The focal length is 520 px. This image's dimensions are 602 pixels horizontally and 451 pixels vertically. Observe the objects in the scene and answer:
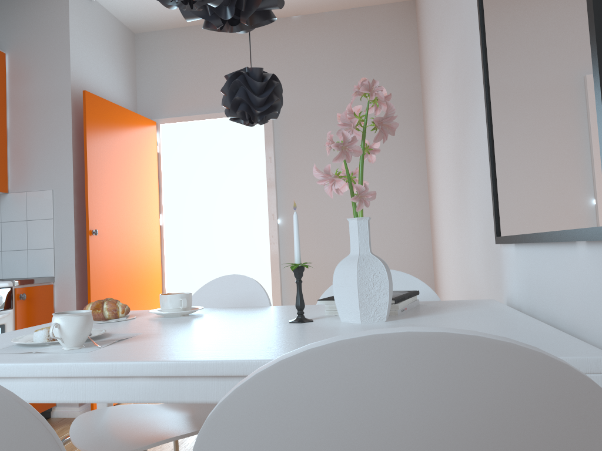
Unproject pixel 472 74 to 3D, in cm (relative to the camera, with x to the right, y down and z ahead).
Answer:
(65, -50, 180)

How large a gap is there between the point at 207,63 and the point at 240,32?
286cm

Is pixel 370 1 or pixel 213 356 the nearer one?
pixel 213 356

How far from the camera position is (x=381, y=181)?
3.83 m

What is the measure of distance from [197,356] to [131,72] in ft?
12.3

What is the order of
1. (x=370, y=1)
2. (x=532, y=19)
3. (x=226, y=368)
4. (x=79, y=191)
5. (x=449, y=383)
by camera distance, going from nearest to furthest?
(x=449, y=383) → (x=226, y=368) → (x=532, y=19) → (x=79, y=191) → (x=370, y=1)

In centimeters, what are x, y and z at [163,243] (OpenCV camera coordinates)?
(-96, 19, 409)

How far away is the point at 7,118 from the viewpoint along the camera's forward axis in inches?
134

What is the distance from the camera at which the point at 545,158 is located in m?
1.03

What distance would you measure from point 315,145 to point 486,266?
233 cm

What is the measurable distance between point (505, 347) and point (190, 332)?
0.84 meters

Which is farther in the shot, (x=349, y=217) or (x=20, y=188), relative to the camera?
(x=349, y=217)

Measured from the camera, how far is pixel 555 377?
17.2 inches

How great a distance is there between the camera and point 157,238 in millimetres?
4026

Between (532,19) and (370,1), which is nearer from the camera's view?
(532,19)

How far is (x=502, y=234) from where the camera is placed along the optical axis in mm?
1443

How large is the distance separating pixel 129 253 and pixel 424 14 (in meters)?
2.52

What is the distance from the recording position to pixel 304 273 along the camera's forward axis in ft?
12.8

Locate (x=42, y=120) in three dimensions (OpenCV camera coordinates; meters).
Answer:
(-1.56, -0.64, 3.35)

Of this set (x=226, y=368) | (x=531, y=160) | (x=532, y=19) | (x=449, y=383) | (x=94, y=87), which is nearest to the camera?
(x=449, y=383)

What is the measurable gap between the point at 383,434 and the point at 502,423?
0.33ft

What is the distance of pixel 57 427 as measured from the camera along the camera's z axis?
301 centimetres

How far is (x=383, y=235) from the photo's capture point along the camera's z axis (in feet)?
12.5
